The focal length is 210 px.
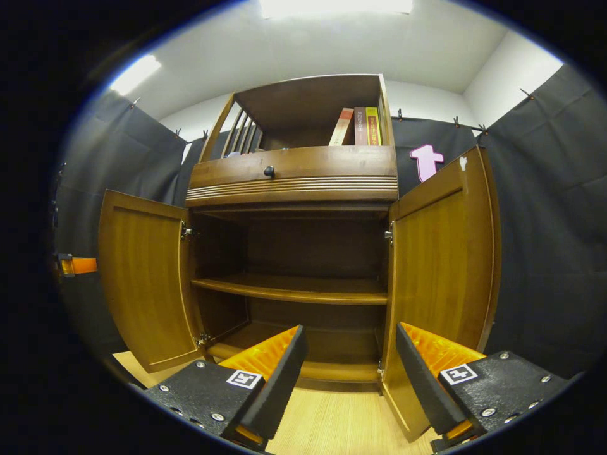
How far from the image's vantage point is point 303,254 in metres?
0.83

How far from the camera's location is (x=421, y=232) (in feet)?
0.82

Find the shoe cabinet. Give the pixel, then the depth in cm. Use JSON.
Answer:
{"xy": [294, 253], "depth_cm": 83.6}

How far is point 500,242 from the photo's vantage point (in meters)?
0.10

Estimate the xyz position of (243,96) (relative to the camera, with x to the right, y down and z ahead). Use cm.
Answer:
(-29.4, -63.1, 67.5)

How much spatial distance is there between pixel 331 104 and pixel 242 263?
2.835 feet

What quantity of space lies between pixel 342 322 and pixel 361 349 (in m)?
0.19

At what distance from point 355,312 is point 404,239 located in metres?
0.60

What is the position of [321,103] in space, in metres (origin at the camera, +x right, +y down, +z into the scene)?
(0.047, -0.611, 0.725)

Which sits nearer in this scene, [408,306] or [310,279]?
[408,306]

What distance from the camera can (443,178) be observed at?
0.18m

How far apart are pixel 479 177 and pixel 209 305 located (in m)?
0.76

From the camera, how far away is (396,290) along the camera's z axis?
14.17 inches

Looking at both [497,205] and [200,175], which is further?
[200,175]

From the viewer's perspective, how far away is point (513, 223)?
0.59 meters

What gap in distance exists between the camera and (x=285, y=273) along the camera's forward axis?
83.5cm

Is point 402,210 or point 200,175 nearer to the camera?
point 402,210

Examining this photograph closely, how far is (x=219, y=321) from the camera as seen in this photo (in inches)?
25.11
